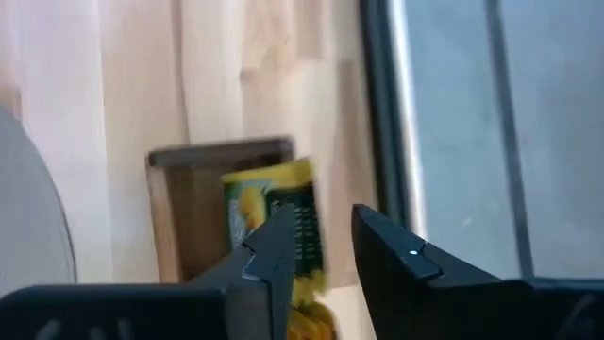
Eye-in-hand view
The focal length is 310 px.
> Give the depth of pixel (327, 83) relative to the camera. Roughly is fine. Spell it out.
nine inches
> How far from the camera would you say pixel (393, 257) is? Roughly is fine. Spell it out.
three inches
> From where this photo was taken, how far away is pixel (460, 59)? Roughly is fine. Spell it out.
forty-seven inches
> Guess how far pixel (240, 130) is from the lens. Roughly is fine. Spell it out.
eight inches
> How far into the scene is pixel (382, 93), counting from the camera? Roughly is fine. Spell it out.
nine inches
